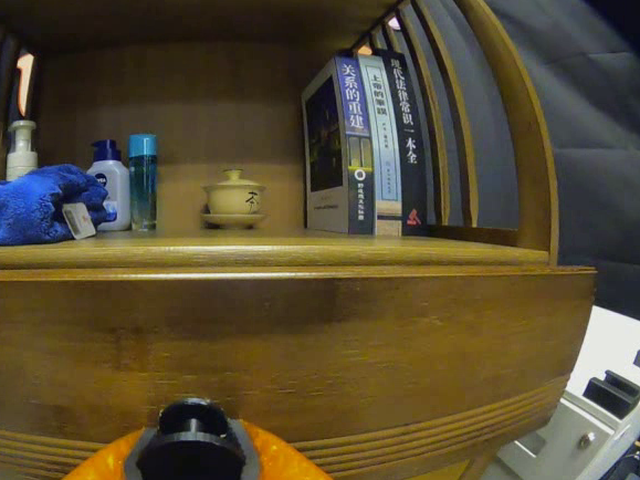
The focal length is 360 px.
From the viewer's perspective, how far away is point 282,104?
1.837 ft

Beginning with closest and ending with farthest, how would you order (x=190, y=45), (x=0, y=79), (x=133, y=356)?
(x=133, y=356) < (x=0, y=79) < (x=190, y=45)

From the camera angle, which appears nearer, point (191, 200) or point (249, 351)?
point (249, 351)

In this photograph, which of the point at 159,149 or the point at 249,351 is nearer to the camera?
the point at 249,351

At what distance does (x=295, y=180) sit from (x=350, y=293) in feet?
1.428

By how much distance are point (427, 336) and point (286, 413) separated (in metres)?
0.081

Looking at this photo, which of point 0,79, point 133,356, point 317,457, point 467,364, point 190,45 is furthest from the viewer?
point 190,45

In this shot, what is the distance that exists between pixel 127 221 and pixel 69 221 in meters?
0.194

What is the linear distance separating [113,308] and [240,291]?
2.10 inches

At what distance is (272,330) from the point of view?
0.486ft

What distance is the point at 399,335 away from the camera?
16.8 centimetres

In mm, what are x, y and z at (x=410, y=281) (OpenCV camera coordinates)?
(43, 20, 166)

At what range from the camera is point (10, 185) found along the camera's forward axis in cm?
17.9

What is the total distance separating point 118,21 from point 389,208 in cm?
49.7

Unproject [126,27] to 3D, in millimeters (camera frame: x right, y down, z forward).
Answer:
(-255, -409, 424)

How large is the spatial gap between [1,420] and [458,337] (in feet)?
0.793

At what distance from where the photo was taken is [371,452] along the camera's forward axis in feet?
0.552

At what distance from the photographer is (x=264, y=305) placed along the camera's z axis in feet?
0.481

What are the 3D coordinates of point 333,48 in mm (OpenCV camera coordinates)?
(61, -402, 585)

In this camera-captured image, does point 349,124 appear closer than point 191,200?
Yes

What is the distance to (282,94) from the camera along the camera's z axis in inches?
22.04

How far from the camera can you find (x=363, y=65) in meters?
0.401

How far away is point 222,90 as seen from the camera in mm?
531
